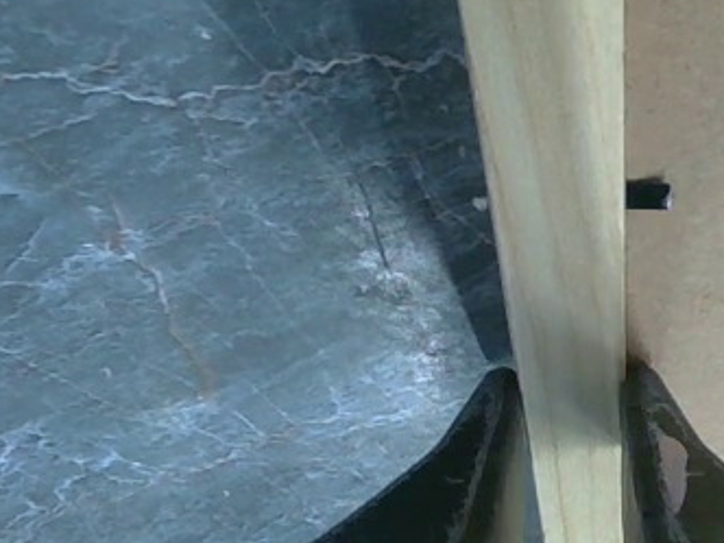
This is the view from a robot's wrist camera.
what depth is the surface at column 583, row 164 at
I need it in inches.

approximately 4 in

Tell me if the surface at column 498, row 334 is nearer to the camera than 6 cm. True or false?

false

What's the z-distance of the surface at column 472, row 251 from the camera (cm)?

approximately 13 cm

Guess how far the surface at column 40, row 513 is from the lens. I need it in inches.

approximately 7 in

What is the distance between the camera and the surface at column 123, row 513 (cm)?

approximately 18 cm

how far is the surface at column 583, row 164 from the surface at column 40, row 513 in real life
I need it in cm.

approximately 12 cm

